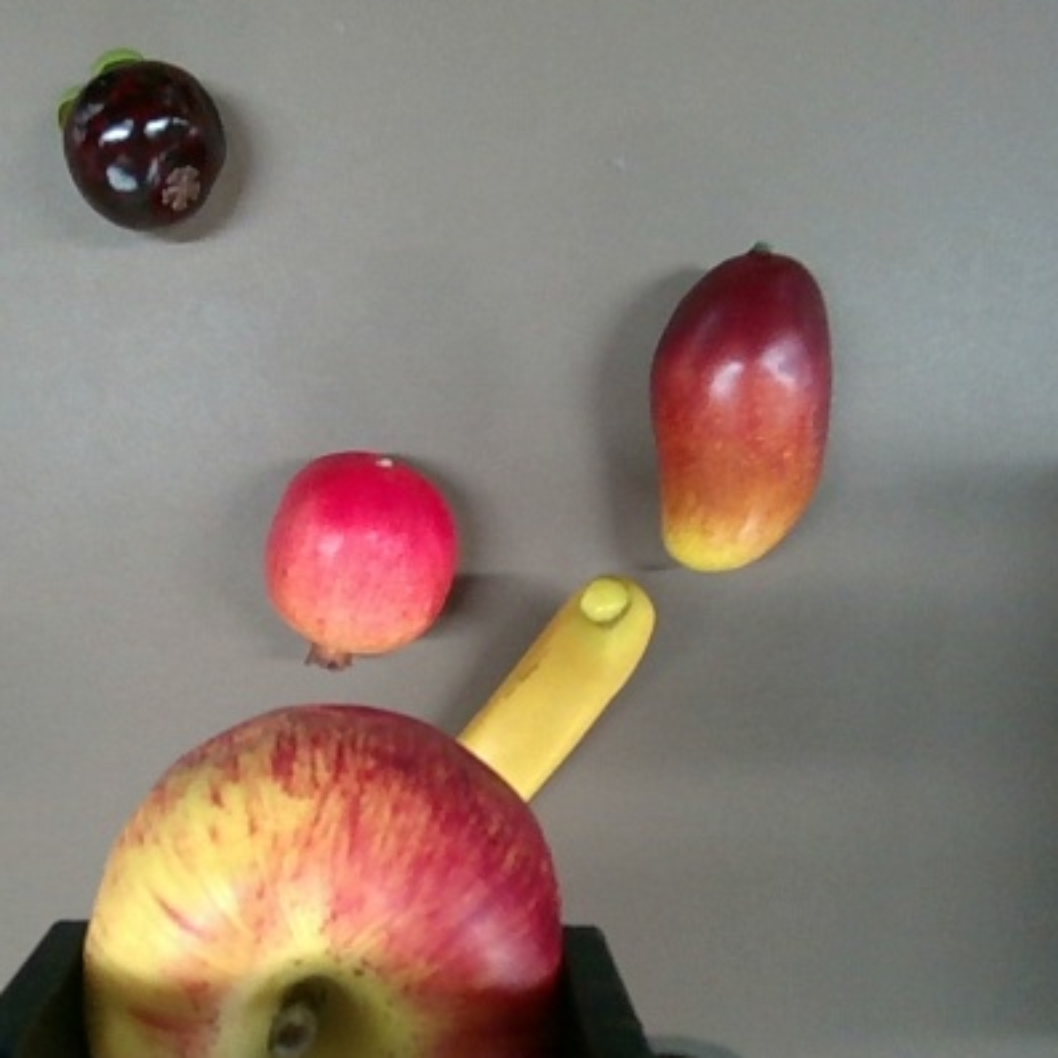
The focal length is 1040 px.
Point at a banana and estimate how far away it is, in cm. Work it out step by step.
Pixel: (584, 654)
Edges: (528, 648), (603, 708)
Apparent span = √((603 − 528)² + (708 − 648)²) = 96 px
Actual span ≈ 3.8 cm
Distance = focal length × actual span ÷ apparent span = 1040 × 3.8 ÷ 96 = 41.2 cm
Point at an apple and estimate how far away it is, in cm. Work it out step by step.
Pixel: (323, 939)
Edges: (86, 972), (555, 972)
Apparent span = 555 − 86 = 469 px
Actual span ≈ 6.4 cm
Distance = focal length × actual span ÷ apparent span = 1040 × 6.4 ÷ 469 = 14.2 cm
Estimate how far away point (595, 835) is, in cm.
47.1
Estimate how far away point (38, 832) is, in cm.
48.3
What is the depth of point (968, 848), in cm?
46.4
